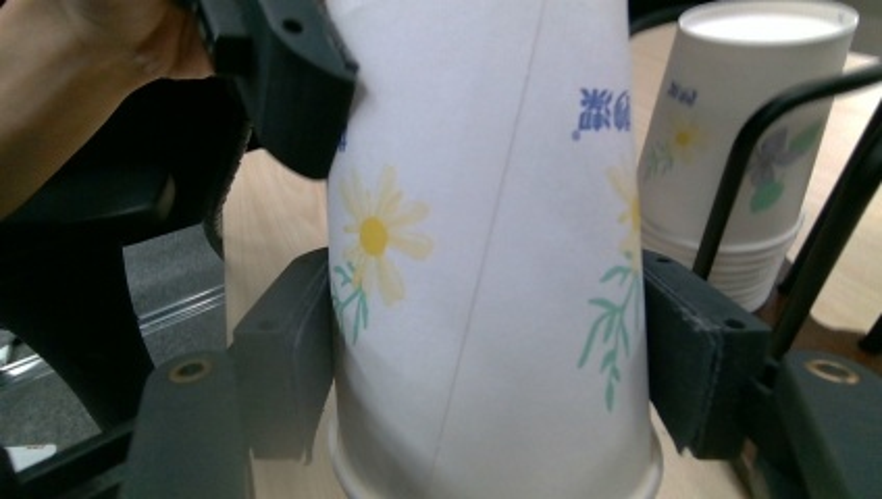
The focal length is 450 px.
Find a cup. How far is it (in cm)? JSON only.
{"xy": [485, 213], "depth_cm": 5.5}
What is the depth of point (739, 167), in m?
0.145
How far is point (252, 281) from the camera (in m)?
0.304
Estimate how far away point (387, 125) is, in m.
0.057
